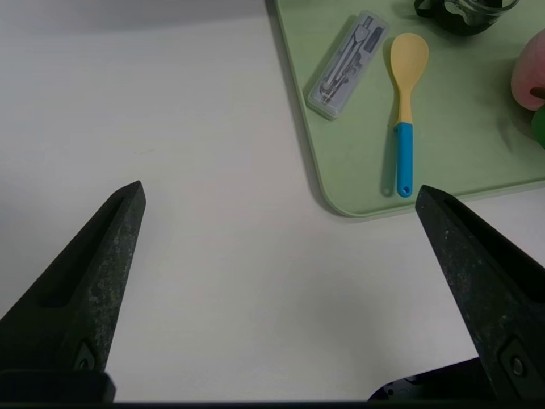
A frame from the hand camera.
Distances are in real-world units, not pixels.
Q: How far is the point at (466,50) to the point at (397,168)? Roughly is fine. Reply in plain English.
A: distance from the point at (466,50) to the point at (397,168) is roughly 18 centimeters
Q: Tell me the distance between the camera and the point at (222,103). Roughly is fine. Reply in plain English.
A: The point at (222,103) appears at a camera distance of 34 centimeters.
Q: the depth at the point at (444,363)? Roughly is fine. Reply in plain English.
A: The camera sees the point at (444,363) at a depth of 33 centimeters.
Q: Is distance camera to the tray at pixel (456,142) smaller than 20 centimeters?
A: no
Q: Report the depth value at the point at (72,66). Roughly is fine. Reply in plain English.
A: The distance from the camera to the point at (72,66) is 32 centimeters.
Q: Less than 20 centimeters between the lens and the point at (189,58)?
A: no
